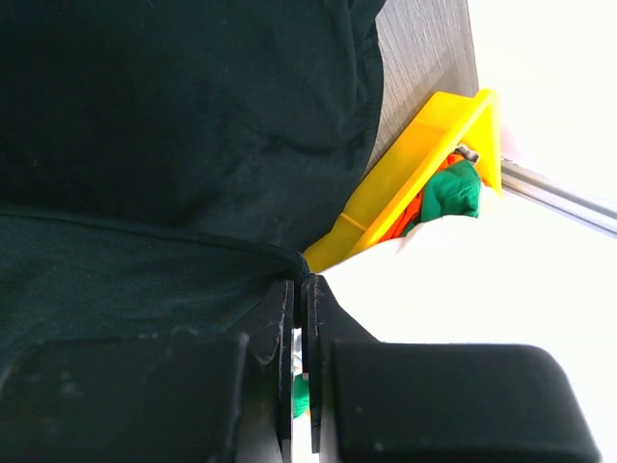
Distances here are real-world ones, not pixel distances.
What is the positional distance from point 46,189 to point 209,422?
21.6 centimetres

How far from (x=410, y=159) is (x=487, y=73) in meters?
0.17

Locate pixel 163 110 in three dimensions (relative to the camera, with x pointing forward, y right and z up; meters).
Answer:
(0.221, -0.086, 0.071)

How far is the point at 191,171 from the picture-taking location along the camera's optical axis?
0.823 feet

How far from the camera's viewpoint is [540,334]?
474mm

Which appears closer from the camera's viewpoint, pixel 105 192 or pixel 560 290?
pixel 105 192

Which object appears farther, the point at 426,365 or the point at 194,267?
the point at 194,267

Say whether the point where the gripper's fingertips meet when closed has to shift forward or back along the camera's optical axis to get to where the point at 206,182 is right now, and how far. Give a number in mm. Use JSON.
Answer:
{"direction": "forward", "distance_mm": 112}

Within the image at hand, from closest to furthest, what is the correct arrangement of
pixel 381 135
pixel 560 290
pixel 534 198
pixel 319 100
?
1. pixel 319 100
2. pixel 381 135
3. pixel 560 290
4. pixel 534 198

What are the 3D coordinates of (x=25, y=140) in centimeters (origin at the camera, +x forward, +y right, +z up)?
(18.4, -14.0, 4.5)

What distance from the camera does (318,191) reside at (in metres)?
0.33

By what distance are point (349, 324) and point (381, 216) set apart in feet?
0.88

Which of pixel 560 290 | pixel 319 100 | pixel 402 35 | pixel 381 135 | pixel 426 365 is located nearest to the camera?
pixel 426 365

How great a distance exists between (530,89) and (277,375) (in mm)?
459

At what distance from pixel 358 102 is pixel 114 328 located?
0.825 feet

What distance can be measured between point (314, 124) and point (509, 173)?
385 millimetres

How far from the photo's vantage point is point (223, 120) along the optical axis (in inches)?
9.81

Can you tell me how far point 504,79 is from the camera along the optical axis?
42.3 centimetres

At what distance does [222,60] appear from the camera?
0.745ft

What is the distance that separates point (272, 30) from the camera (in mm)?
233

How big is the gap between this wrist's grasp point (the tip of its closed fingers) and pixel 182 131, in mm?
140

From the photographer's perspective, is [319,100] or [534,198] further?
[534,198]

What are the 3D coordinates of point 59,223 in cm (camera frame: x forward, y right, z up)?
(18.8, -12.6, 0.4)

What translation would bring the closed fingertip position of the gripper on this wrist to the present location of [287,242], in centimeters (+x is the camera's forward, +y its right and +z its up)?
(20.2, -1.8, 0.7)

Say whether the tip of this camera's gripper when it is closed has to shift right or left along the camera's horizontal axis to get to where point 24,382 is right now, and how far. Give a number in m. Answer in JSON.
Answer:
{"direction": "left", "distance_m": 0.021}

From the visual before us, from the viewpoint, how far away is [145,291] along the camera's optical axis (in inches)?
8.82

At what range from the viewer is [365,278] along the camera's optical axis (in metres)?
0.34
